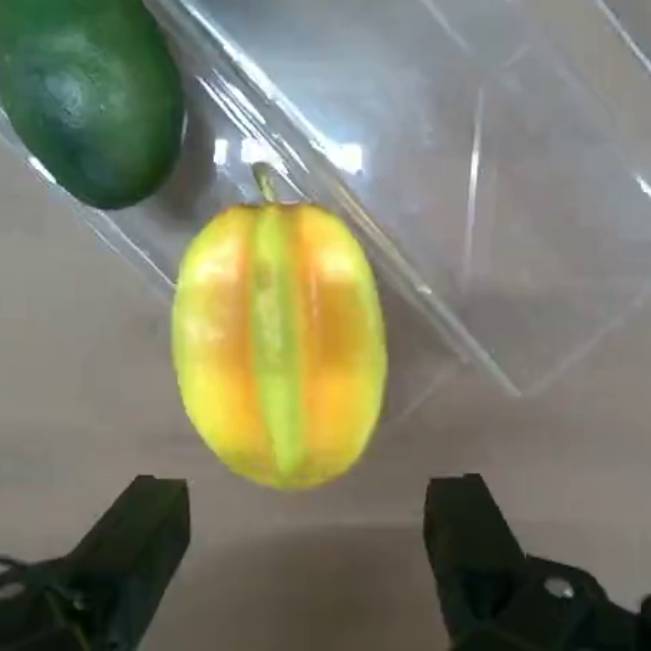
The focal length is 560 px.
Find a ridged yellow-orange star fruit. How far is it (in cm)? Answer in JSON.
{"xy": [280, 350], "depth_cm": 16.9}
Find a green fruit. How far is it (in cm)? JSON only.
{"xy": [86, 76], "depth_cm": 16.5}
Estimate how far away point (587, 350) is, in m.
0.270
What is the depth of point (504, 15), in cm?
24.3
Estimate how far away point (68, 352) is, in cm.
26.2
